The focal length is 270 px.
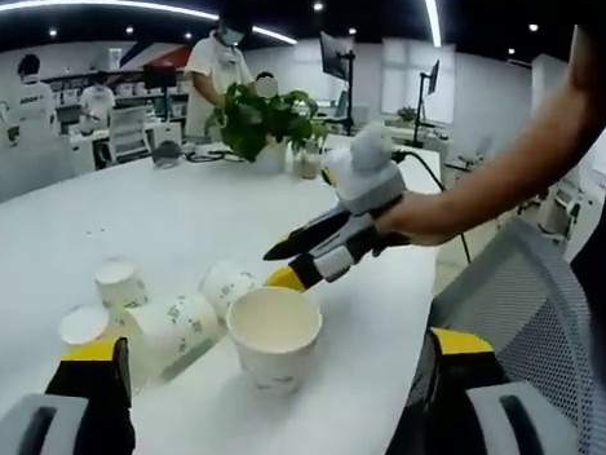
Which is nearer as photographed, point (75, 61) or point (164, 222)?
point (164, 222)

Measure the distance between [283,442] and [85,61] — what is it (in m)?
5.789

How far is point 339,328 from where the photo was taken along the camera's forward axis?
0.317 metres

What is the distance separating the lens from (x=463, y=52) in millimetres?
3904

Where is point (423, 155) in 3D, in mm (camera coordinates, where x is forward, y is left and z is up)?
(1513, -741, 421)

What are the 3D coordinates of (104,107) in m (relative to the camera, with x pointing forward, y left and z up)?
(2.736, 2.692, 1.616)

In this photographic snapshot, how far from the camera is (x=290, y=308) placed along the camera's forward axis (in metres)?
0.225

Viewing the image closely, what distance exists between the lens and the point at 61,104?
2.873 m

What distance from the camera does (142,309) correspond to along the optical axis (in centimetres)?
21.8

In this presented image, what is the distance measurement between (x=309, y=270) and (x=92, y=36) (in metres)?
5.835

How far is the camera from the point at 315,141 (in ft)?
2.777

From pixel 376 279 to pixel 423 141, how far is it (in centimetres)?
305.9

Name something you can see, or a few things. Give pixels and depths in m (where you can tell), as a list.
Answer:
- leafy potted plant (262, 120): 0.758 m
- mesh chair (526, 303)

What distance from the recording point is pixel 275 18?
4.189 m

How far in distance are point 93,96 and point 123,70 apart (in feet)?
5.923

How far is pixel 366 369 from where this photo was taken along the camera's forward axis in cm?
26.2

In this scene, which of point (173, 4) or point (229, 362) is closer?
point (229, 362)

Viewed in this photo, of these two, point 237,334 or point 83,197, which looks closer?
point 237,334
